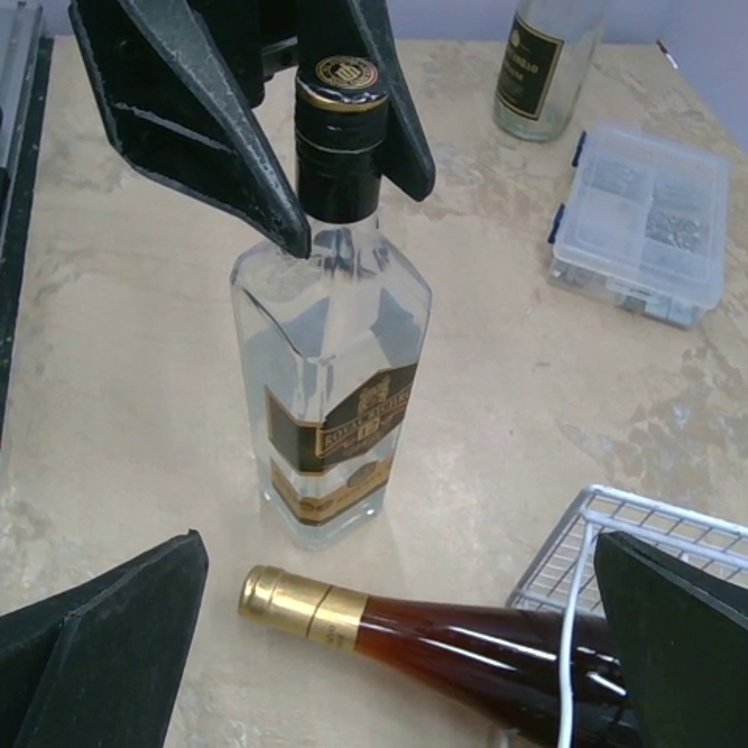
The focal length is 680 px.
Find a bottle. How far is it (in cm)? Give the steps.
Pixel: (332, 310)
Edge pixels: (236, 313), (429, 287)
Apparent size = sqrt((429 - 236)**2 + (313 - 287)**2) = 195 px
Physical size ~ 7.9 cm
Distance from the camera = focal length * physical size / apparent size = 680 * 7.9 / 195 = 27.5 cm
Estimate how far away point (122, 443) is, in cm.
42.8
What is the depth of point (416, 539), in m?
0.415
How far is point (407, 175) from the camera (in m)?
0.224
